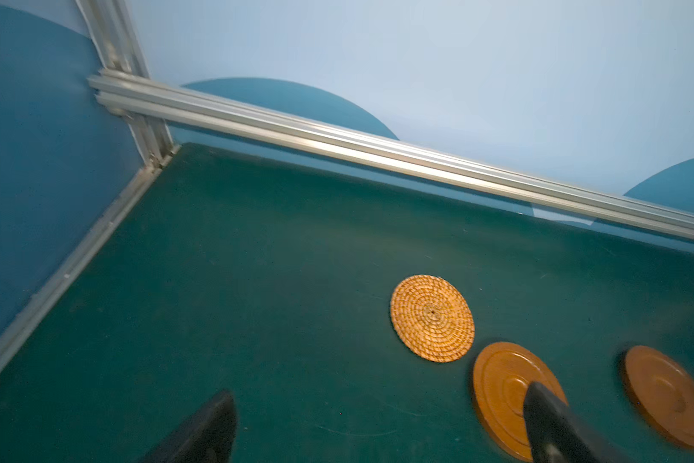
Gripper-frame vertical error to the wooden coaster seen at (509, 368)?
down: 17.9 cm
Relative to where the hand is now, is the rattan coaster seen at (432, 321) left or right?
right
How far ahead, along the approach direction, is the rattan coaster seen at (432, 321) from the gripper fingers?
19.2 cm
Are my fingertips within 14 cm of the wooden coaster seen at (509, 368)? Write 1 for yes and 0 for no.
0
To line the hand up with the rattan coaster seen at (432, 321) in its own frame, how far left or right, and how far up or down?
right: 6.7 cm, down: 15.0 cm
